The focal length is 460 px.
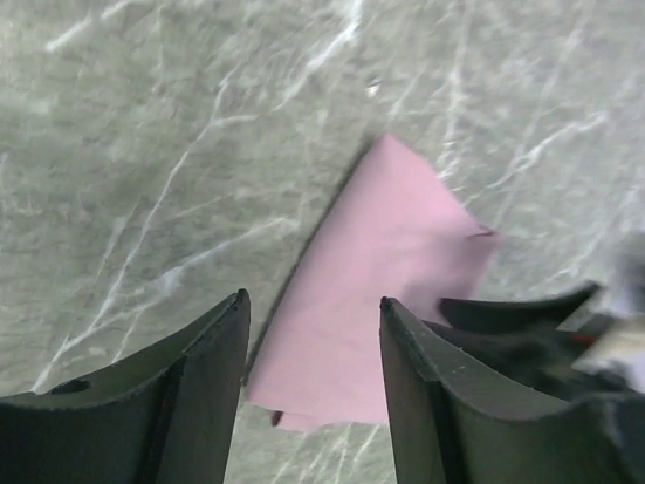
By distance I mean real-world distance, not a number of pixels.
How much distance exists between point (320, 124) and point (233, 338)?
20.7 cm

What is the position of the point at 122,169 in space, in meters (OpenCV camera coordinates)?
(-0.104, -0.038, 0.241)

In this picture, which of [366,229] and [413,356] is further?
[366,229]

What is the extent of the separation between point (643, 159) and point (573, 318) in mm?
482

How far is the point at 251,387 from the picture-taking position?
302 mm

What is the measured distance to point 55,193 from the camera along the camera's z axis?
8.88 inches

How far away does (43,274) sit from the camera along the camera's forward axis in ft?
0.76

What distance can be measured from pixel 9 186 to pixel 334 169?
18.9 cm

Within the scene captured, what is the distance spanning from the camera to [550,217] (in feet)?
1.70

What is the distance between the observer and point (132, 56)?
230 mm

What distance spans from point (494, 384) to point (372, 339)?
0.28m

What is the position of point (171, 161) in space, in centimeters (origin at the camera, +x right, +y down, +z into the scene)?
(-8.3, -4.4, 25.4)

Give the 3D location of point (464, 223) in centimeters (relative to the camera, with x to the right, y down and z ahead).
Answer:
(12.2, -1.6, 39.1)

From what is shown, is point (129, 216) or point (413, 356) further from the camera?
point (129, 216)

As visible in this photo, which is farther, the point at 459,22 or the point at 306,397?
the point at 459,22

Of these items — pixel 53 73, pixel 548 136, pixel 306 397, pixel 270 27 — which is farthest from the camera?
pixel 548 136

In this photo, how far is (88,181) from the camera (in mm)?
233

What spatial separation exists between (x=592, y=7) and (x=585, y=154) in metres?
0.16

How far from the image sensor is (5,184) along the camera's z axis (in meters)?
0.21

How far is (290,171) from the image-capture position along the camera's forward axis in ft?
0.99

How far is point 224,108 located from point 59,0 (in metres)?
0.09

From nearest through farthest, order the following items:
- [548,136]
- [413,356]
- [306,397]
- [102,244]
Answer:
[413,356]
[102,244]
[306,397]
[548,136]

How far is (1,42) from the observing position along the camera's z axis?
0.20 meters
